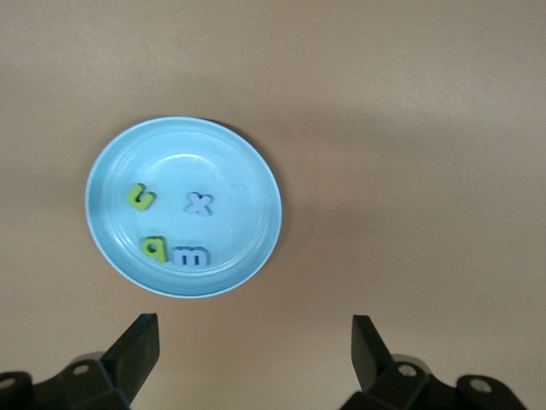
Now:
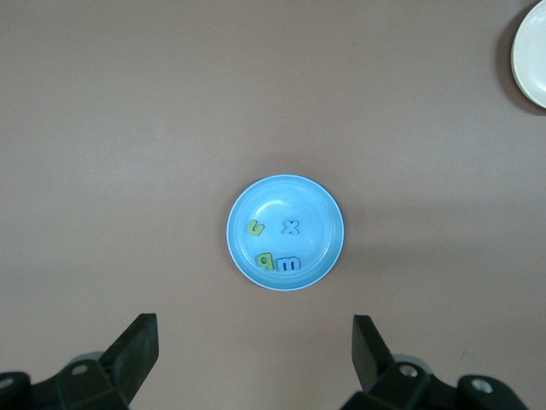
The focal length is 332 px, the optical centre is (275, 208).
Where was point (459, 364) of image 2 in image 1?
hidden
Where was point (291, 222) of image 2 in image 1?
[200, 196]
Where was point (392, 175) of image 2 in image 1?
[375, 144]
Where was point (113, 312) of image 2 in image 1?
out of view
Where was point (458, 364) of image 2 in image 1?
hidden
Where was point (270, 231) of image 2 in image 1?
[165, 204]
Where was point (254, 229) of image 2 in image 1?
[139, 199]
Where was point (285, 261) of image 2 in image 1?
[185, 254]
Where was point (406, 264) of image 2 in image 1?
[365, 275]
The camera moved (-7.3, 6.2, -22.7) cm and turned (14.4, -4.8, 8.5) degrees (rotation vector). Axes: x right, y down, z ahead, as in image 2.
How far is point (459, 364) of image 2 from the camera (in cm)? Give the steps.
Same point in image 1: hidden, so can't triangulate
Depth by eye ≈ 61.9 cm
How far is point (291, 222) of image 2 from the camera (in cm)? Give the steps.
Same point in image 1: (200, 196)
Lens distortion: small
Corrected for the turn = (200, 196) rotated by (-14.4, 4.8, -8.5) degrees = (233, 289)
Parallax in y = 289 − 222 = 67 px
Pixels from centre = 289 − 208 = 81 px
Depth = (focal length × move down − pixels from centre × move ahead) ÷ parallax = (332 × 6.2 − 81 × (-22.7)) ÷ 67 = (2058.4 − (-1838.7)) ÷ 67 = 3897.1 ÷ 67 = 58.2 cm
